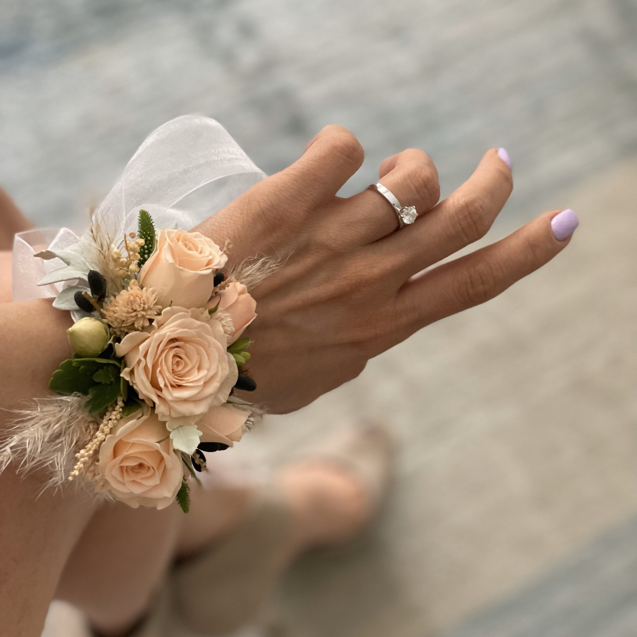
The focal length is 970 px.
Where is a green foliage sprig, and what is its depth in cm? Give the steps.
Pixel: (95, 381)
Endpoints: (56, 369), (138, 396)
Size in pixels = √((138 - 56)² + (396 - 369)²) = 86 px
Real size ≈ 2.8 cm
Depth = focal length · real size / size in pixels = 970 · 2.8 / 86 = 31.6 cm
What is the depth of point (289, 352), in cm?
38.5
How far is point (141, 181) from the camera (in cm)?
36.8
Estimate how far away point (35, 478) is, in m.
0.330
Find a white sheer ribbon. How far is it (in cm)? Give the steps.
Pixel: (150, 192)
Endpoints: (12, 276), (236, 144)
Size in pixels = √((236 - 12)² + (276 - 144)²) = 260 px
Real size ≈ 10.1 cm
Depth = focal length · real size / size in pixels = 970 · 10.1 / 260 = 37.7 cm
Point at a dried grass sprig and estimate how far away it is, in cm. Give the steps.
Pixel: (103, 255)
Endpoints: (92, 216), (115, 294)
Size in pixels = √((115 - 92)² + (294 - 216)²) = 81 px
Real size ≈ 2.7 cm
Depth = focal length · real size / size in pixels = 970 · 2.7 / 81 = 32.3 cm
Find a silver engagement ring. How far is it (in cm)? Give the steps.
Pixel: (399, 209)
Endpoints: (374, 183), (413, 222)
Size in pixels = √((413 - 374)² + (222 - 183)²) = 55 px
Real size ≈ 2.2 cm
Depth = focal length · real size / size in pixels = 970 · 2.2 / 55 = 38.8 cm
